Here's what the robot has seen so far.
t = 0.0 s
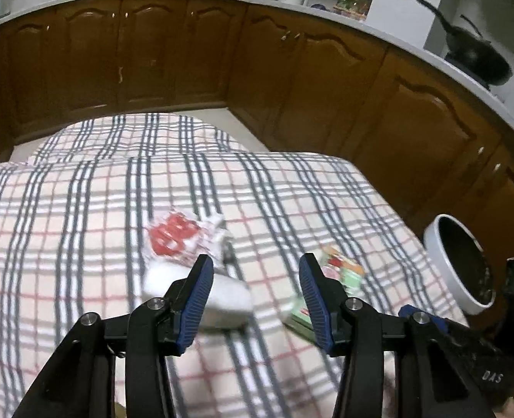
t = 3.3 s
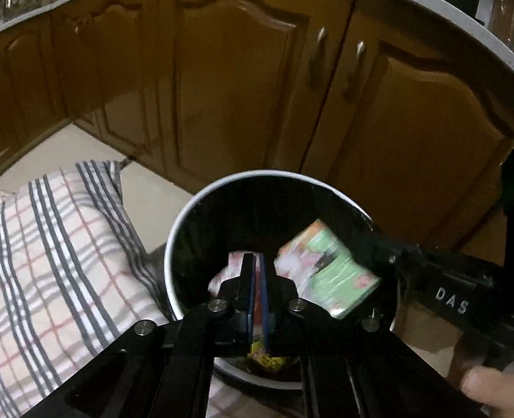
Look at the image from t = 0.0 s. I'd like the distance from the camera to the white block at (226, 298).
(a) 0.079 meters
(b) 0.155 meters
(b)
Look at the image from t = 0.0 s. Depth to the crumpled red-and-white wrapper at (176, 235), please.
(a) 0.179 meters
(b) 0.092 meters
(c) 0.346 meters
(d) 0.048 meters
(a)
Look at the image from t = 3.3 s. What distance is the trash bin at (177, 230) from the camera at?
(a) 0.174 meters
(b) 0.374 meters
(a)
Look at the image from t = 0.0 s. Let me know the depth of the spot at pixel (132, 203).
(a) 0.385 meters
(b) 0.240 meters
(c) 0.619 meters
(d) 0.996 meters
(b)
